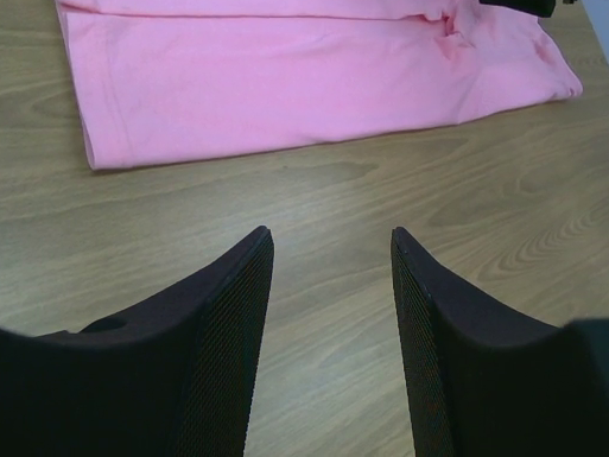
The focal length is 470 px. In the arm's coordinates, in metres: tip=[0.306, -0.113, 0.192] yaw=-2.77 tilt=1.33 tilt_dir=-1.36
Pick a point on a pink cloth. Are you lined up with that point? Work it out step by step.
Pink cloth: at (230, 30)
Going straight down, the gripper lands at: (182, 299)
Offset right in the image ≈ 0.009 m
Offset up in the image ≈ 0.210 m
Image right, in the arm's axes = (cos(yaw), sin(yaw)) = (cos(-2.77), sin(-2.77)) = (-0.932, -0.363)
Image up, in the arm's axes = (-sin(yaw), cos(yaw)) = (0.363, -0.932)
Move = offset right · image right + offset up · image up = 0.009 · (-0.932, -0.363) + 0.210 · (0.363, -0.932) = (0.068, -0.199) m
Goal = tip + move = (0.306, -0.113) + (0.068, -0.199) = (0.374, -0.312) m
Distance to move = √(0.068² + (-0.199)²) = 0.210 m
Lined up (within 0.02 m)? 0.210 ≥ 0.02, so no
